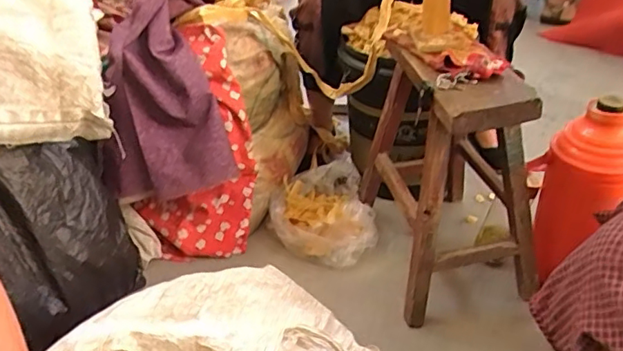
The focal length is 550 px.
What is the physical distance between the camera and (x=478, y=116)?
0.79 m

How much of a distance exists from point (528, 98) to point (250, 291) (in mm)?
491

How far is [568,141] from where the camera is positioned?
0.96 m

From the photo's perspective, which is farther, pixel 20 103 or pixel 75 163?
pixel 75 163

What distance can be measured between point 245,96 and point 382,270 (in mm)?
471

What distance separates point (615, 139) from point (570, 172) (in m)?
0.09

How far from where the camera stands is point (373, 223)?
1.21 meters

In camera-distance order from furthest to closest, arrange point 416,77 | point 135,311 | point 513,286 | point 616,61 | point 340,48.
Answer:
point 616,61, point 340,48, point 513,286, point 416,77, point 135,311

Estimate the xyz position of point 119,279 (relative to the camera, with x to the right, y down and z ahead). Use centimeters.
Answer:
(-35.3, 19.1, 101.6)

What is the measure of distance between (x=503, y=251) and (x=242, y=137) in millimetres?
561

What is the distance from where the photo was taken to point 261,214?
4.196ft

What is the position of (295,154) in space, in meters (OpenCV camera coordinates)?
(-0.039, -0.053, 1.395)

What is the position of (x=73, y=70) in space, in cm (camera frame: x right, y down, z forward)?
(-36.4, -16.1, 84.8)

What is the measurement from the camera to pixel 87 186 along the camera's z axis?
98.9cm

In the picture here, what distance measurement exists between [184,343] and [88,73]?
466 mm

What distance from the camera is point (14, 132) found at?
80.1 centimetres

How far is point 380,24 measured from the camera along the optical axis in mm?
1201

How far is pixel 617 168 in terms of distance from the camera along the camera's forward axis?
894mm

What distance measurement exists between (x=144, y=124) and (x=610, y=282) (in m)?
0.90

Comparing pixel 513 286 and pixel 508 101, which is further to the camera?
pixel 513 286

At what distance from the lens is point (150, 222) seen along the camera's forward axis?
124.5 cm

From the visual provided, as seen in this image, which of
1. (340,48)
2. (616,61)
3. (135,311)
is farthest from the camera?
(616,61)

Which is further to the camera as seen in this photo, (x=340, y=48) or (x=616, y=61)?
(x=616, y=61)
